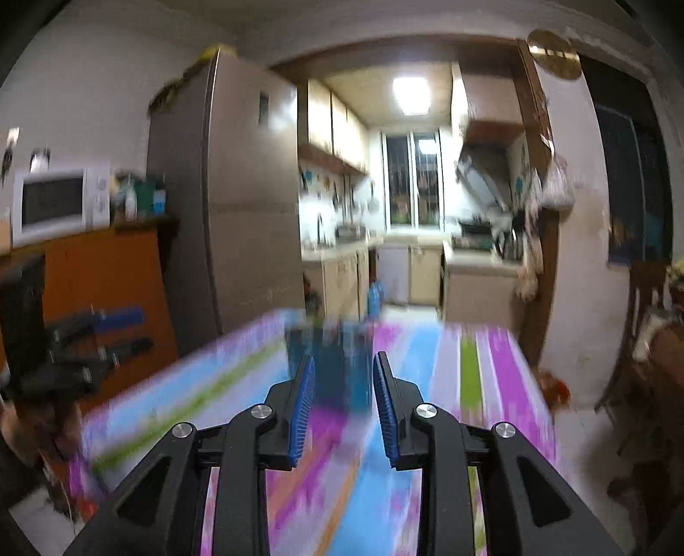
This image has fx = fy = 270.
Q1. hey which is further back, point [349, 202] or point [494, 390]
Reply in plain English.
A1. Point [349, 202] lies farther out.

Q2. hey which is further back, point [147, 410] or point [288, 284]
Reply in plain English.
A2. Point [288, 284] lies farther out.

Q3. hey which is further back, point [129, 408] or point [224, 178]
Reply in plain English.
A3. Point [224, 178] lies farther out.

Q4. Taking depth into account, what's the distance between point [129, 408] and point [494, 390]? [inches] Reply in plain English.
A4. approx 27.9 inches

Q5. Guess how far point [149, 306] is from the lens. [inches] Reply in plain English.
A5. 33.7 inches.

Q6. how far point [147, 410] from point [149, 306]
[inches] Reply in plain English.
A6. My estimate is 25.3 inches.

